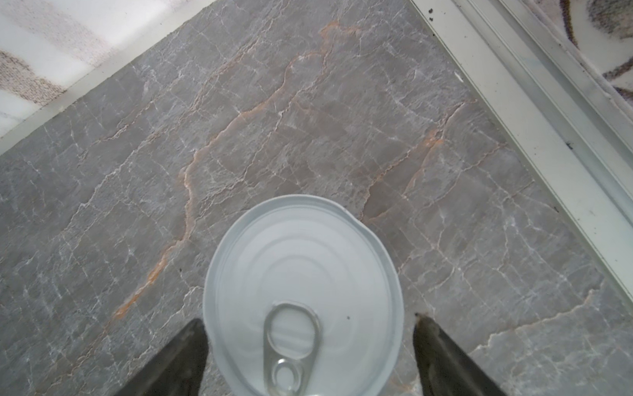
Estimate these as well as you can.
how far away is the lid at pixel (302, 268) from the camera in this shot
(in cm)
10.1 cm from the camera.
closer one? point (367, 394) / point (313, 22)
Pretty sure it's point (367, 394).
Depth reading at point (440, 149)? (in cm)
Looks like 15.3 cm.
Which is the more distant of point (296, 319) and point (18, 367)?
That would be point (18, 367).
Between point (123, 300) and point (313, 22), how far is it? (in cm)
22.7 cm or so.
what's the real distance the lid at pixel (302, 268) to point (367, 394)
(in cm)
About 4.5 cm.
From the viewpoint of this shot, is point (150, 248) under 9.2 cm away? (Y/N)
N
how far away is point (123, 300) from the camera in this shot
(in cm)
18.2 cm.
